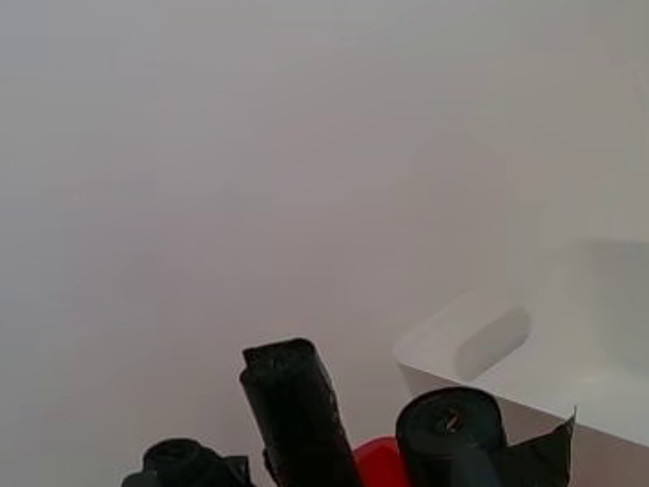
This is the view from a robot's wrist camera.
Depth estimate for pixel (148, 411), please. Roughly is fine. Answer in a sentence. From where the picture was taken, pixel (148, 411) is about 0.46 meters away.
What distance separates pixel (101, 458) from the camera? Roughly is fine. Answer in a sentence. Along the camera's viewing axis, pixel (101, 458) is 0.45 meters out.
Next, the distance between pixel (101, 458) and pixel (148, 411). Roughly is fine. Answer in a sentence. The direct distance between pixel (101, 458) and pixel (148, 411) works out to 0.04 meters.
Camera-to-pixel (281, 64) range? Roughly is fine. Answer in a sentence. In this image, the depth of pixel (281, 64) is roughly 0.49 meters.
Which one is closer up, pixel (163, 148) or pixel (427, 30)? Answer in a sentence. When pixel (163, 148) and pixel (427, 30) are compared by distance to the camera, the closer is pixel (163, 148).
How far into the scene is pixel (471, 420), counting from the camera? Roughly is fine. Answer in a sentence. Pixel (471, 420) lies at roughly 0.29 meters from the camera.
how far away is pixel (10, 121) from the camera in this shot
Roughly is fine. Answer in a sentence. The distance between the camera and pixel (10, 121) comes out to 0.40 meters.
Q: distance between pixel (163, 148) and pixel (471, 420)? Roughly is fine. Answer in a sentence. Measured point to point, pixel (163, 148) and pixel (471, 420) are 0.26 meters apart.
